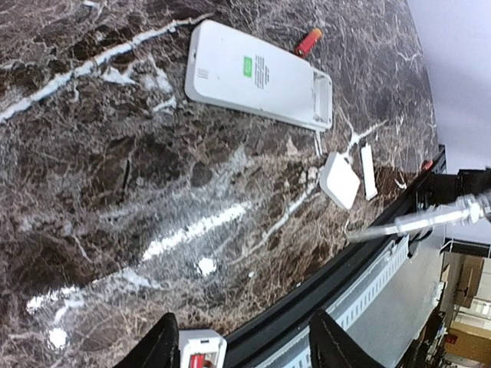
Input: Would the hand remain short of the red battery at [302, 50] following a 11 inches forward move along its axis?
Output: no
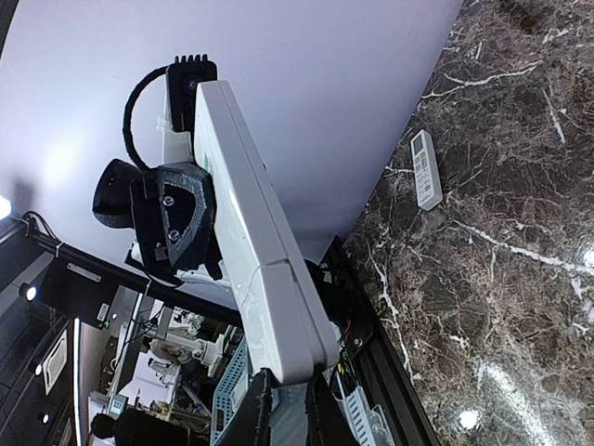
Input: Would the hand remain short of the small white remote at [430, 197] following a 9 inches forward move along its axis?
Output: yes
